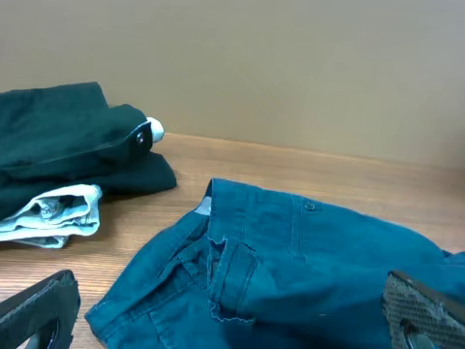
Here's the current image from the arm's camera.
please estimate depth for the cloth located at 20,143
Reply in plain English.
Answer: Its depth is about 32.3 cm.
Estimate how far the cloth located at 20,143 sits to the left or right of the gripper tips. Reply in plain English.
Answer: I'd say 22.0 cm left.
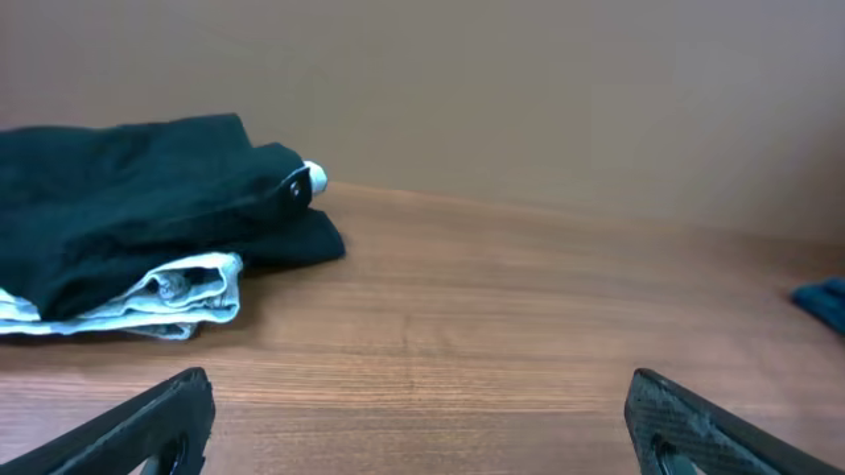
please estimate depth for the cloth located at 130,197
Reply in plain English.
Answer: Its depth is about 32.1 cm.
Estimate how far the cloth located at 130,197 sits to the left or right of the gripper tips. Reply in plain English.
Answer: I'd say 22.1 cm left.
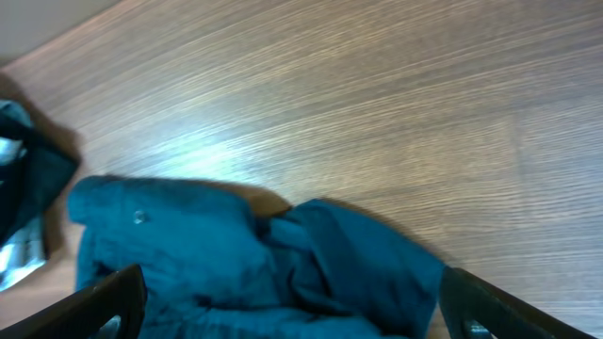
please estimate depth for the cloth located at 308,273
Reply in plain English.
Answer: Its depth is about 29.2 cm.
Estimate how far the cloth located at 308,273 sits to the left or right of the gripper tips. Reply in plain English.
Answer: I'd say 0.8 cm right.
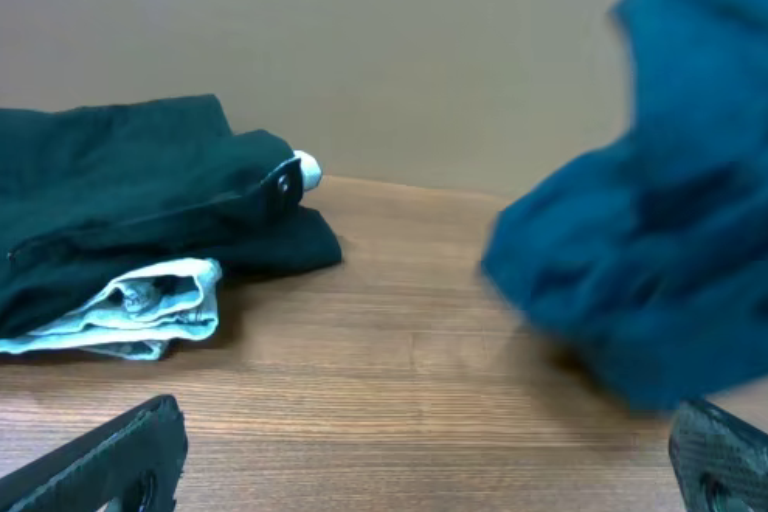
please estimate depth for the cloth located at 92,193
Reply in plain English.
Answer: Its depth is about 32.3 cm.
Estimate how far the cloth located at 92,193 sits to the left or right of the gripper tips. Reply in plain English.
Answer: I'd say 22.0 cm left.
